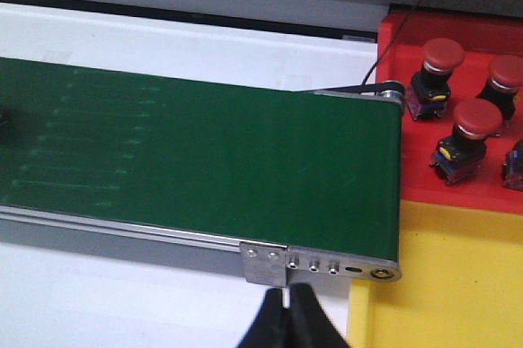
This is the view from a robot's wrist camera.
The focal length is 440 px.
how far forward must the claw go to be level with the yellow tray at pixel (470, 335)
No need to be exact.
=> 18 cm
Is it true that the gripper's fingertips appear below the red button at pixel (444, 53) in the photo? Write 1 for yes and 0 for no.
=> 1
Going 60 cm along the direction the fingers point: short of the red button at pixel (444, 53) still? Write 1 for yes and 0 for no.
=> 0
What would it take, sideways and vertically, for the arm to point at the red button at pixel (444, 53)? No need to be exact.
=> 14 cm right and 5 cm up
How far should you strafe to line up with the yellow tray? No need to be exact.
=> 14 cm right
